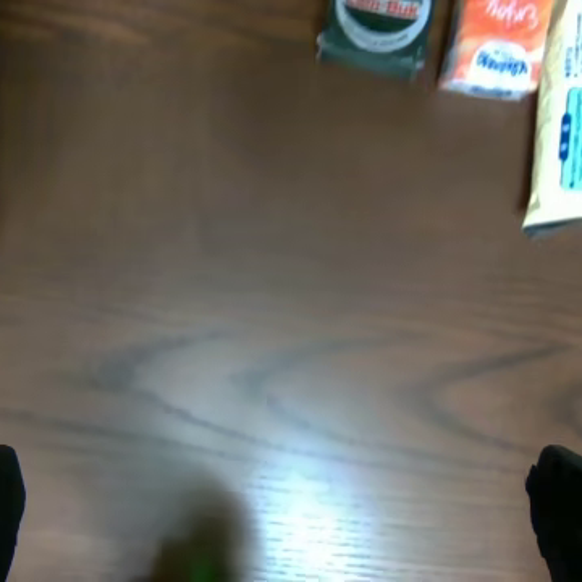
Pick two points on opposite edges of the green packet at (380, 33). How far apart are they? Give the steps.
Physical size ~ 5.9 cm
Edges: (326, 26), (427, 40)
Apparent size = sqrt((427 - 326)**2 + (40 - 26)**2) = 102 px
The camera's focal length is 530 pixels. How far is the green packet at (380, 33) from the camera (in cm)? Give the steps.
Depth = focal length * physical size / apparent size = 530 * 5.9 / 102 = 30.7 cm
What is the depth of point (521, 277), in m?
0.339
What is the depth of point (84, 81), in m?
0.331
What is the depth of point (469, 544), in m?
0.353
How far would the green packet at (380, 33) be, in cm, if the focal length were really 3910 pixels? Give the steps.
Depth = focal length * physical size / apparent size = 3910 * 5.9 / 102 = 226.2 cm
